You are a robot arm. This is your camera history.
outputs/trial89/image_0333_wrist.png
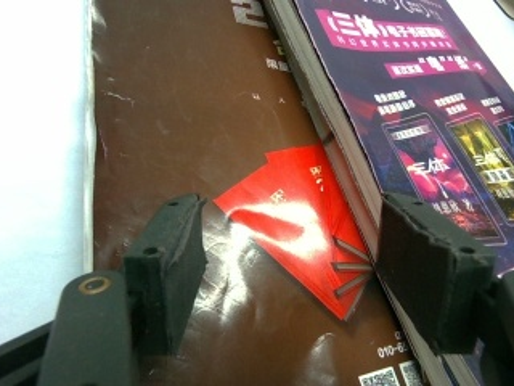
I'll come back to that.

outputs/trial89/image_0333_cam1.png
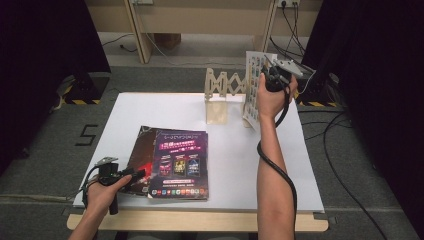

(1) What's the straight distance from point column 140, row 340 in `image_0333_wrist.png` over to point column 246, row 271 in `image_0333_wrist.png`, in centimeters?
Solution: ~5 centimeters
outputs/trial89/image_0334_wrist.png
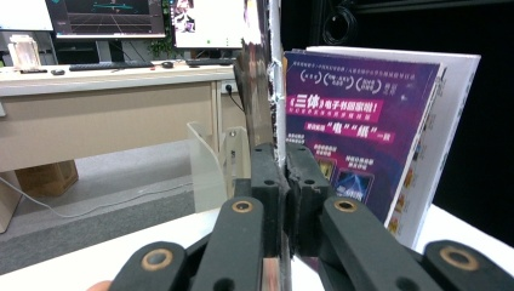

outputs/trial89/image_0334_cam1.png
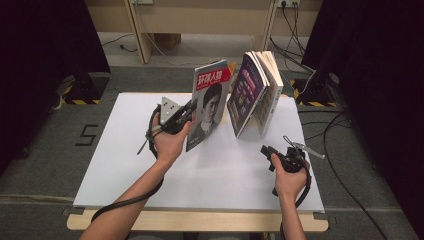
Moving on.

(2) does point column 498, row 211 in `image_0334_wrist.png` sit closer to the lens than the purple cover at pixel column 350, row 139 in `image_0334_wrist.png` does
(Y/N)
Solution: N
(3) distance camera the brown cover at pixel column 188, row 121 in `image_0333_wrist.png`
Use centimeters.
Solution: ~14 centimeters
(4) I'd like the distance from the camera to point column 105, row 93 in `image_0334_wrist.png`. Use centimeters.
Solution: ~129 centimeters
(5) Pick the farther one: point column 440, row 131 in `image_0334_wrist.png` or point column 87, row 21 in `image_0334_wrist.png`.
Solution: point column 87, row 21 in `image_0334_wrist.png`
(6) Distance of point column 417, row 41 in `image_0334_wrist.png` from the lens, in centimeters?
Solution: ~104 centimeters
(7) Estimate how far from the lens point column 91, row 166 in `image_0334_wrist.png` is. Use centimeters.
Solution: ~196 centimeters
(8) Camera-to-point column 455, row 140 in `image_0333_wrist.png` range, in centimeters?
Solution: ~18 centimeters
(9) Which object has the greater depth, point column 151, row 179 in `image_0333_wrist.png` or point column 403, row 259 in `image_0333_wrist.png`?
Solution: point column 151, row 179 in `image_0333_wrist.png`
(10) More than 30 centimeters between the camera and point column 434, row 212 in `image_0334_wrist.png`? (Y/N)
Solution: Y
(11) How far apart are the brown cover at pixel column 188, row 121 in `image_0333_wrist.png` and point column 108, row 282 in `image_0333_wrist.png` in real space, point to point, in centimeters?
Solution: ~8 centimeters
